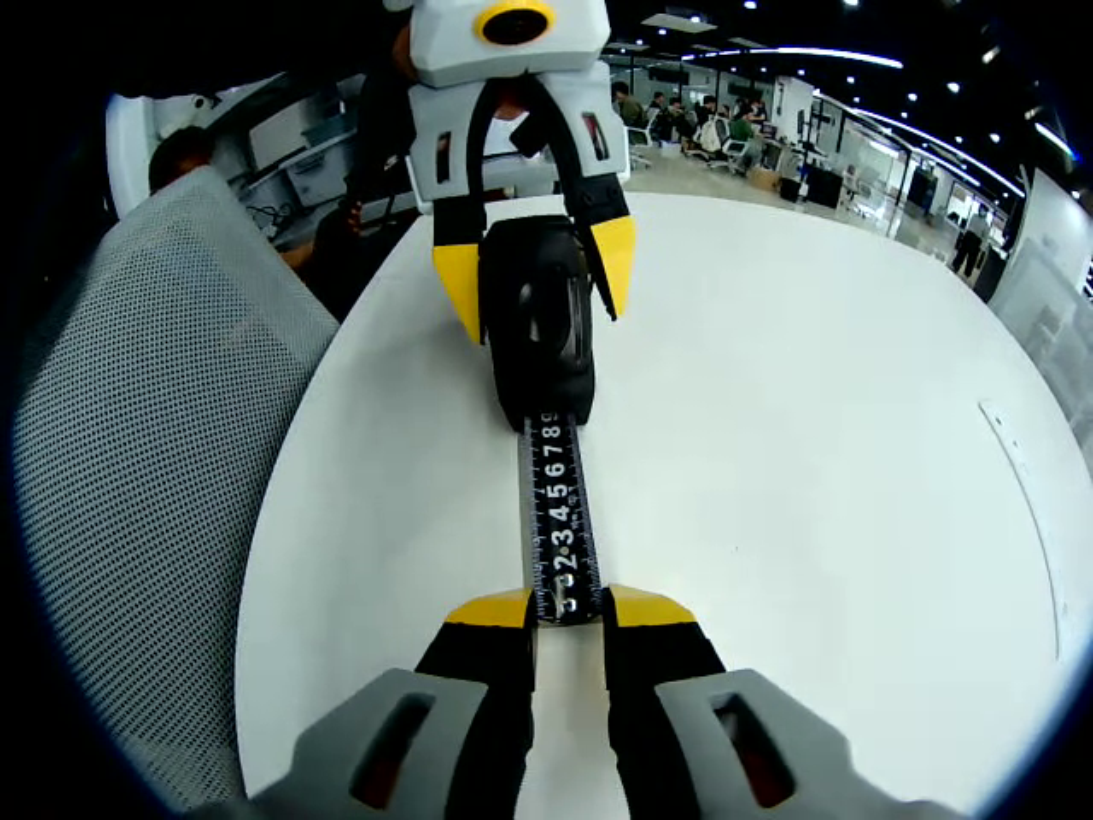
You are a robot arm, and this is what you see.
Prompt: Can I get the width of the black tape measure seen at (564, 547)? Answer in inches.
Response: Looks like 0.9in.

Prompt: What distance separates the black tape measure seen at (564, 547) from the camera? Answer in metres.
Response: I'd say 0.127m.

